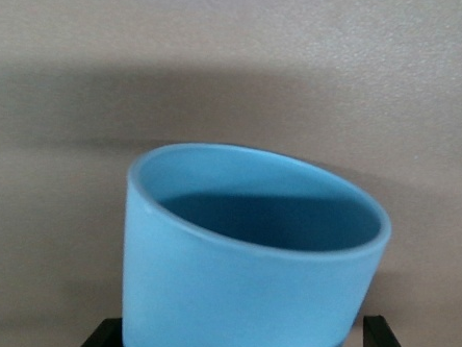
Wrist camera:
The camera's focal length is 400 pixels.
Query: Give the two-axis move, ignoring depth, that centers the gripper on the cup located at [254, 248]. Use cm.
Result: 0.6 to the right, 5.1 up
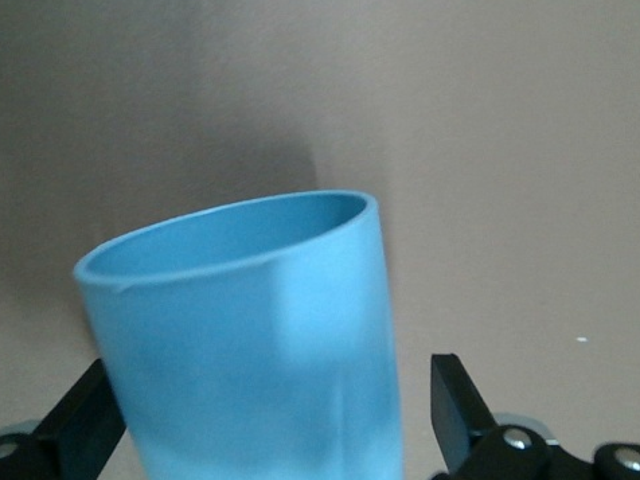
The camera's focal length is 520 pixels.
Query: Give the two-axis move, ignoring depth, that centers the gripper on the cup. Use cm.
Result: 0.6 to the left, 3.7 up
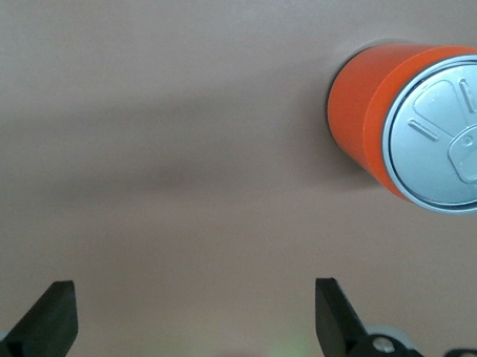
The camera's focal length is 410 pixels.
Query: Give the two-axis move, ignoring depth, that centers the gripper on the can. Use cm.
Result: 23.4 to the right, 4.4 up
